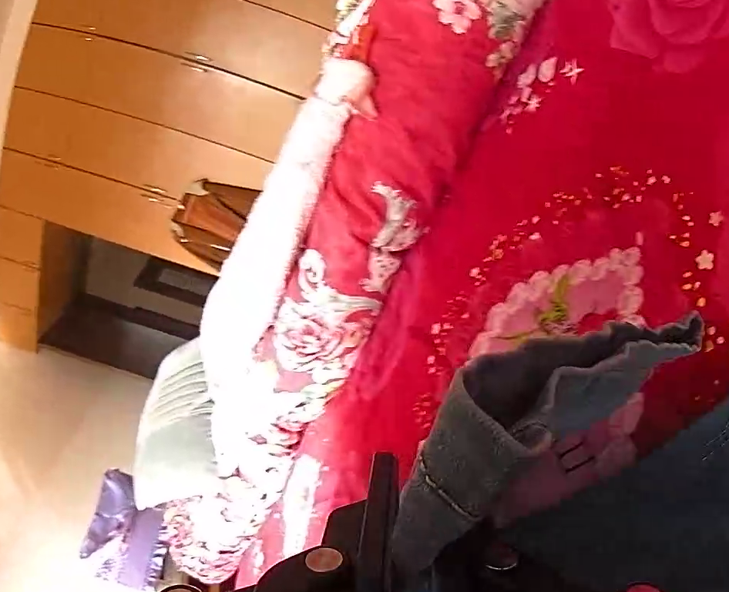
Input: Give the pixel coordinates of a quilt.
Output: (408, 122)
